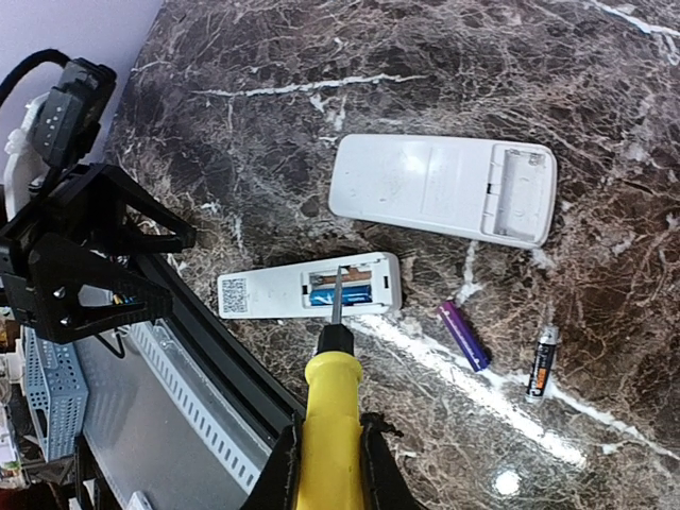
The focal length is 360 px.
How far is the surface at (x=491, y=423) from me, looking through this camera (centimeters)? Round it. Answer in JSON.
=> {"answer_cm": 18}
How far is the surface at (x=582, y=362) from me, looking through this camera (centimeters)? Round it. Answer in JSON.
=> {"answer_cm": 15}
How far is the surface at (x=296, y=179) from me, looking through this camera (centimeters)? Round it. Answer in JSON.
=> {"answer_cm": 27}
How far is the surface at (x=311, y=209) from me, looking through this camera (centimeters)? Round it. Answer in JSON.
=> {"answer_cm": 26}
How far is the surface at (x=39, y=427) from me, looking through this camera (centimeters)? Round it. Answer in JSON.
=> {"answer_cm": 58}
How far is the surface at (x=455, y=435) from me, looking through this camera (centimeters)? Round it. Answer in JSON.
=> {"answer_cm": 19}
